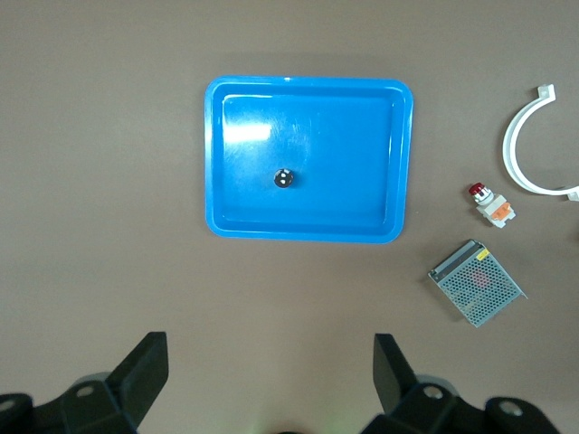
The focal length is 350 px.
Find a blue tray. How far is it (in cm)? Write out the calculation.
Position in the image: (338, 131)
Edges: (205, 157), (408, 161)
Apparent span = sqrt((408 - 205)^2 + (161 - 157)^2) = 203 px
Actual span ≈ 33.1 cm
Distance from the camera = focal length * actual span / apparent span = 350 * 33.1 / 203 = 57.1 cm
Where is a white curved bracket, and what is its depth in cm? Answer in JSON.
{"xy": [547, 89], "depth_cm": 54.4}
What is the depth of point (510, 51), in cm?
55.7
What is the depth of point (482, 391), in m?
0.661
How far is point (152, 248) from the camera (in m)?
0.637
